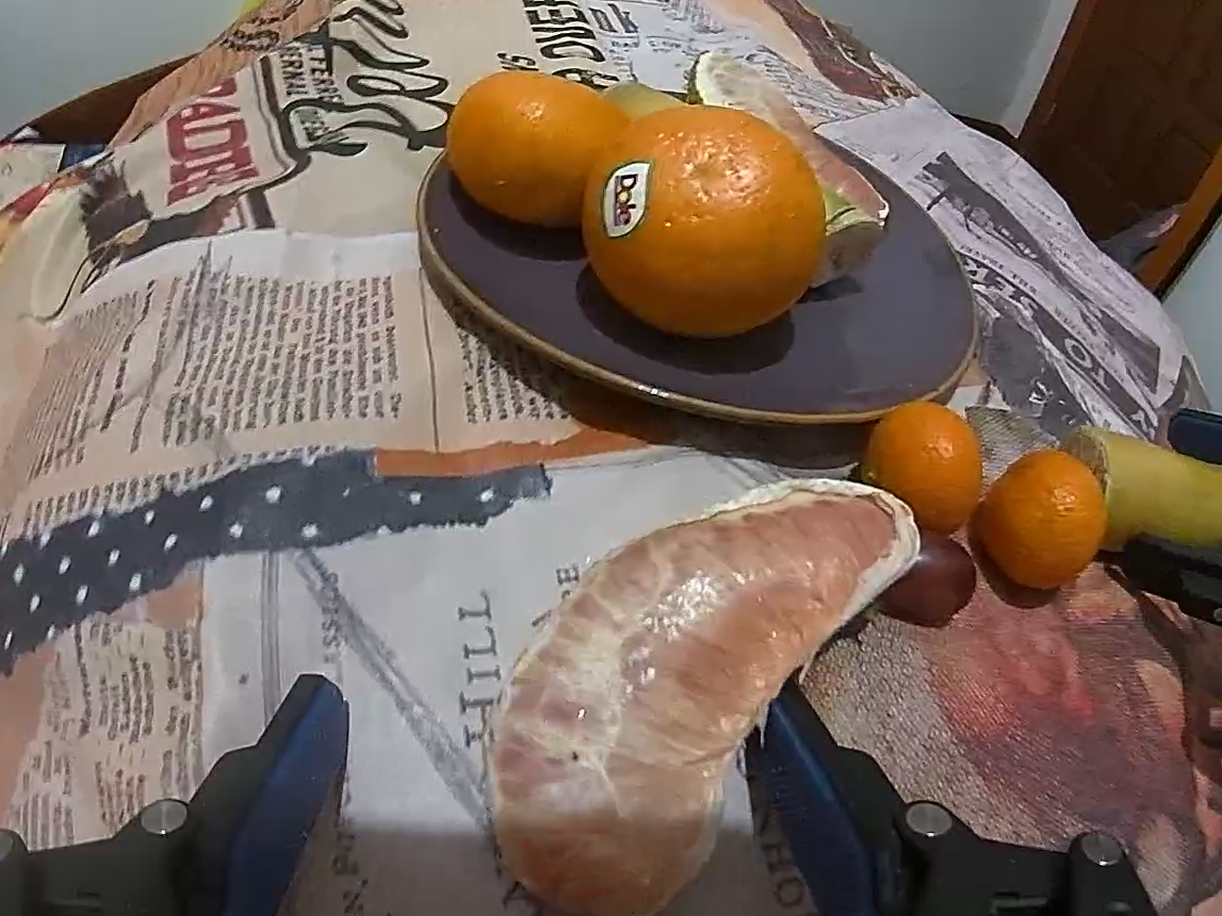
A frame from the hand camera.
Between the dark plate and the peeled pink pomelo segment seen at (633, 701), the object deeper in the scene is the dark plate.
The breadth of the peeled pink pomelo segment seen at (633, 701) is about 3.9 cm.
